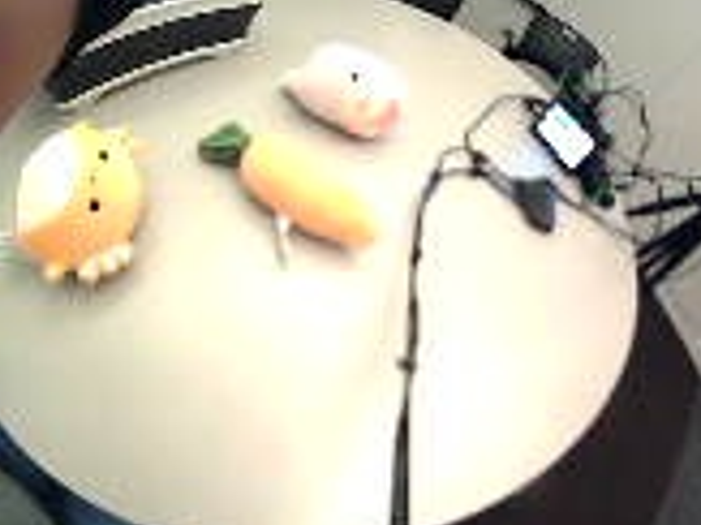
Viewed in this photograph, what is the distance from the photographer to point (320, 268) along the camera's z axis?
0.316m

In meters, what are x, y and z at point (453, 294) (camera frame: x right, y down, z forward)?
(0.101, 0.031, 0.337)

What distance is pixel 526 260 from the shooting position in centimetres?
39.0

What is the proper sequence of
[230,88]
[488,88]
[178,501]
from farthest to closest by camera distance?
[488,88], [230,88], [178,501]

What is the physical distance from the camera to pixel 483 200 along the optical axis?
1.391 ft

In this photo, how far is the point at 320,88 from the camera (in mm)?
389

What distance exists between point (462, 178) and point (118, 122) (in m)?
0.438

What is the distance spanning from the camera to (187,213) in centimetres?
31.3

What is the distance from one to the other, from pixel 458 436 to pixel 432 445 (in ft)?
0.084

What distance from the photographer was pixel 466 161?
46.3 centimetres

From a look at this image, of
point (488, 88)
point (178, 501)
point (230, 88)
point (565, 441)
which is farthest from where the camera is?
point (488, 88)

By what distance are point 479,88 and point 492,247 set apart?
39.6 cm

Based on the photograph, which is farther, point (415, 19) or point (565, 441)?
point (415, 19)

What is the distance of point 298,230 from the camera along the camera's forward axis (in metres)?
0.332

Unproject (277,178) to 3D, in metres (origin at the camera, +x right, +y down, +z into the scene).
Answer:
(-0.064, -0.074, 0.302)

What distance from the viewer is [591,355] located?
344 millimetres

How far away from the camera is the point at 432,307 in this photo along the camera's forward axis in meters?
0.323

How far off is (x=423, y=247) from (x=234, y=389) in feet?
0.735

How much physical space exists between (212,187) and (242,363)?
18.1 cm

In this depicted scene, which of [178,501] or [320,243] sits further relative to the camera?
[320,243]

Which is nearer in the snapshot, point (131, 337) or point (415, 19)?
point (131, 337)

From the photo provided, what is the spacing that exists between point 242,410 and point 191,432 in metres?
0.043

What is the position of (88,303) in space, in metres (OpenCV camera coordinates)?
(-0.224, 0.026, 0.246)
